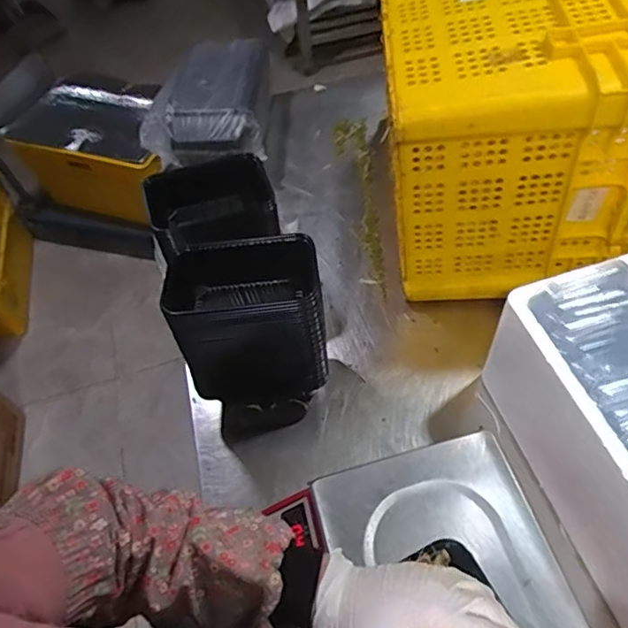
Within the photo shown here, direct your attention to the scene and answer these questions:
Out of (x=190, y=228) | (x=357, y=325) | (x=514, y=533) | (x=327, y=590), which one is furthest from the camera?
(x=357, y=325)

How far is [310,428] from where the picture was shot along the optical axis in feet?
2.492

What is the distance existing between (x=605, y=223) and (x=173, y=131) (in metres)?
0.810

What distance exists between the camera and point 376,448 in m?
0.728

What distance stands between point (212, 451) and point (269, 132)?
2.470 ft

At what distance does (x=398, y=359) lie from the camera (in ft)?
2.687

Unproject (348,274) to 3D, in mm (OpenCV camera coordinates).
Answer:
(59, -68, 915)

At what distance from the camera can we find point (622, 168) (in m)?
0.630

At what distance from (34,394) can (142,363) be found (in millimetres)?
358

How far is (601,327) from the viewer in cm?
60.7

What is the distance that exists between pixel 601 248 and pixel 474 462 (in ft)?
1.231

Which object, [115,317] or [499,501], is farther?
[115,317]

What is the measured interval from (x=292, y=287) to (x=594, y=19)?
494mm

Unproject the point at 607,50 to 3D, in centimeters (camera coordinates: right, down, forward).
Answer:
(32.5, -29.2, 57.0)

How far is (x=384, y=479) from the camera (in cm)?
60.2

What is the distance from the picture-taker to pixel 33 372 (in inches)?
71.47

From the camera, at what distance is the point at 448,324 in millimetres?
847

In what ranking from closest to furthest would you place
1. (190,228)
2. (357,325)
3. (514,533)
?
1. (514,533)
2. (190,228)
3. (357,325)

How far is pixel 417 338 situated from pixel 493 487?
30.1 cm

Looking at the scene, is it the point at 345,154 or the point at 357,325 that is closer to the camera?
the point at 357,325

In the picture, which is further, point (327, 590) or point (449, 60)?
point (449, 60)

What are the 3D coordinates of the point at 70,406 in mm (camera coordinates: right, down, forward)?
(-777, 294, 1726)

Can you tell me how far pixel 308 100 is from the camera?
122.8 centimetres
